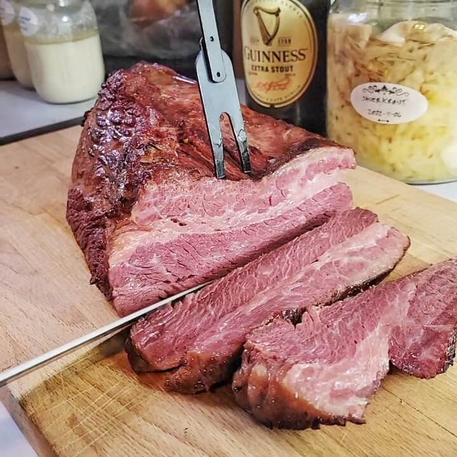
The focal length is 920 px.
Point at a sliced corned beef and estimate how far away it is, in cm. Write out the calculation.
Pixel: (178, 190)
Endpoints: (69, 195), (341, 183)
Size in the image = sqrt((341 - 69)**2 + (195 - 183)**2) = 272 px
Actual size ~ 17.2 cm
Depth = focal length * actual size / size in the image = 920 * 17.2 / 272 = 58.2 cm
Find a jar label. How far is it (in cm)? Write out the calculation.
Pixel: (388, 103)
Endpoints: (351, 98), (428, 107)
Size in the image = sqrt((428 - 351)**2 + (107 - 98)**2) = 78 px
Actual size ~ 5.4 cm
Depth = focal length * actual size / size in the image = 920 * 5.4 / 78 = 63.7 cm
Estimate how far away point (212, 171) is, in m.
0.57
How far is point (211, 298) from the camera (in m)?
0.54
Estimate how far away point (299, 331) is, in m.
0.50
